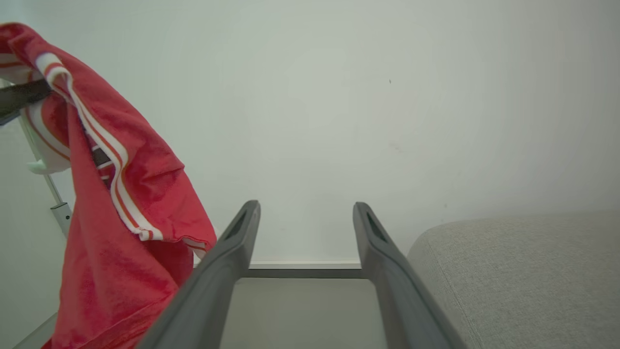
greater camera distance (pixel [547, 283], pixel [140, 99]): pixel [140, 99]
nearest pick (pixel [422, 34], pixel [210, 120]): pixel [422, 34]
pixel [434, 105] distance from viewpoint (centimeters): 56.0
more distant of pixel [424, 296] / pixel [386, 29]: pixel [386, 29]
